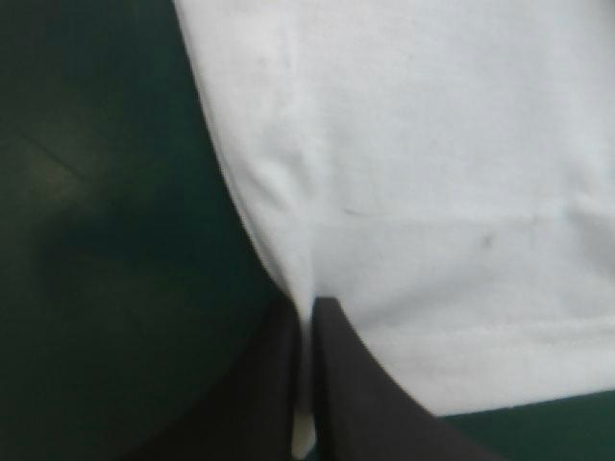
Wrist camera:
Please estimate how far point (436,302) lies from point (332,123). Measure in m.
0.054 meters
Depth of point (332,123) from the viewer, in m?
0.114 meters
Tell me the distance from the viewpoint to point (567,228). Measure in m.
0.131 meters
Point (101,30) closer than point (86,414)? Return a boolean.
true
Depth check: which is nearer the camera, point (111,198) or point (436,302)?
point (111,198)
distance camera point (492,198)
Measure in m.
0.126 meters
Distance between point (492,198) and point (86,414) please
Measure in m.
0.118 meters
